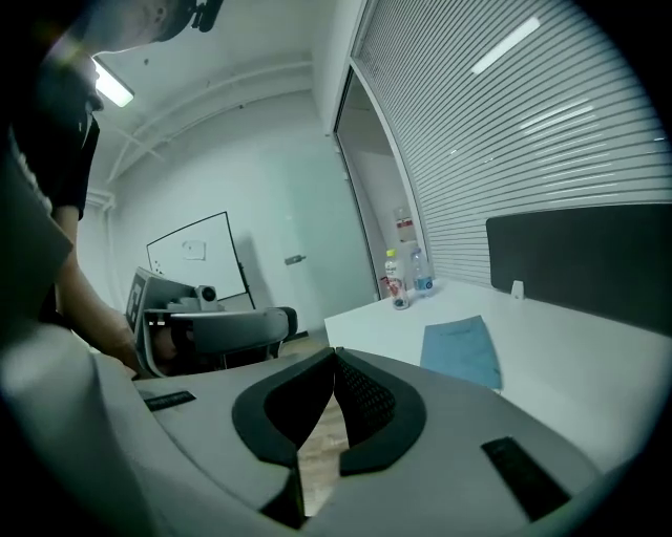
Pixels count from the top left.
From where the picture was taken, the notebook located at [462, 351] is about 0.25 m away.
Along the camera's viewing axis, pixel [261, 266] is 1.76 m out.
As the crow flies, pixel [263, 371] to the notebook located at [462, 351] is 0.36 m.
The distance between the lens and pixel [439, 200] is 0.61 m.
Looking through the camera, pixel [263, 371] is about 0.07 m away.
Going straight from pixel [206, 169] to pixel [439, 200] covers 2.45 m.
